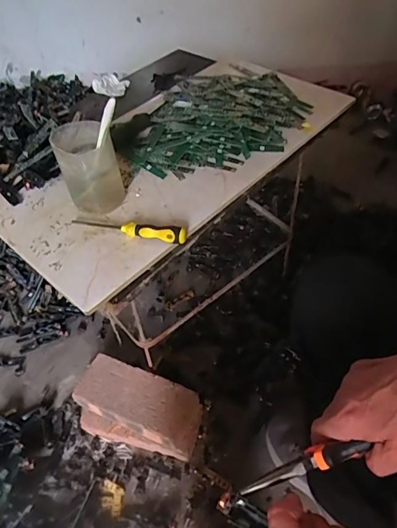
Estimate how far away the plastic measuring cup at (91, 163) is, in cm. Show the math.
Opposite edges: (74, 121), (105, 214)
Actual size ≈ 13.6 cm
Apparent size = √((105 − 74)² + (214 − 121)²) = 98 px
Focal length ≈ 420 px
Distance from the camera = focal length × actual size / apparent size = 420 × 13.6 / 98 = 58.3 cm
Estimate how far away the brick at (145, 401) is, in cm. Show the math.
Opposite edges: (76, 385), (198, 433)
Actual size ≈ 26.2 cm
Apparent size = √((198 − 76)² + (433 − 385)²) = 131 px
Distance from the camera = focal length × actual size / apparent size = 420 × 26.2 / 131 = 84.0 cm
